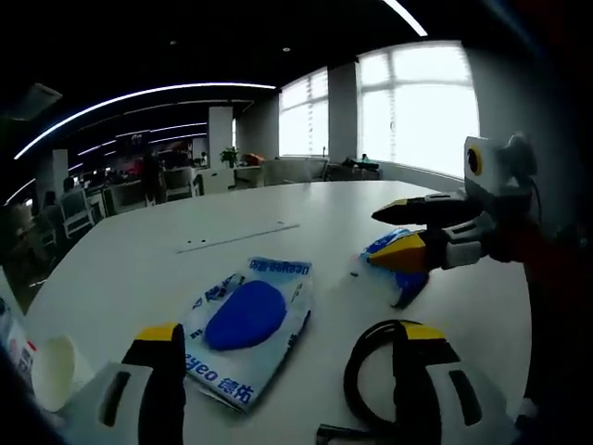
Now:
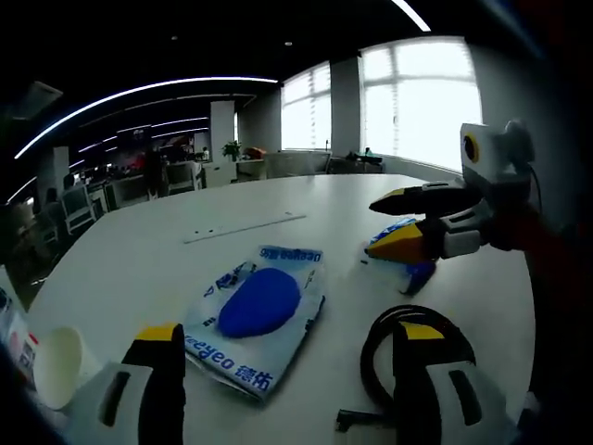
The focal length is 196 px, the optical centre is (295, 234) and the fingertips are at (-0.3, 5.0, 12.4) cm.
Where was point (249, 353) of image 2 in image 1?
[233, 366]
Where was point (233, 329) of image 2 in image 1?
[220, 341]
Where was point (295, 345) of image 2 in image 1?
[277, 360]
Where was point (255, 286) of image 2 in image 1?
[242, 298]
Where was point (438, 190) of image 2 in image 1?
[441, 202]
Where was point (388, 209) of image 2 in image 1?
[390, 219]
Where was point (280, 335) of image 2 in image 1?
[264, 349]
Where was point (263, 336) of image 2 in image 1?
[248, 349]
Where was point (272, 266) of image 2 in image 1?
[260, 279]
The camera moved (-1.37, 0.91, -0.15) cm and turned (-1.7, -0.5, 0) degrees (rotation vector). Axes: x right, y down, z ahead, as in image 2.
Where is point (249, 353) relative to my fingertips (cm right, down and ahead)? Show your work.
Same point in image 1: (233, 366)
Lens distortion: too large to triangulate
Estimated depth ≈ 14.2 cm
Right of the camera ≈ -3.9 cm
Down from the camera ≈ 10.2 cm
Offset = (right, down, depth) − fingertips = (-3.9, 10.2, 14.2) − (-0.3, 5.0, 12.4) = (-3.6, 5.2, 1.8) cm
Is that point where the fingertips would close? no
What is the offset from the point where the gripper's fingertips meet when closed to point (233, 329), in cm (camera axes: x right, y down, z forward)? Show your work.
Same point in image 1: (220, 341)
Lens distortion: too large to triangulate
Estimated depth ≈ 16.3 cm
Right of the camera ≈ -5.8 cm
Down from the camera ≈ 9.0 cm
Offset = (right, down, depth) − fingertips = (-5.8, 9.0, 16.3) − (-0.3, 5.0, 12.4) = (-5.5, 4.0, 3.9) cm
Is that point where the fingertips would close? no
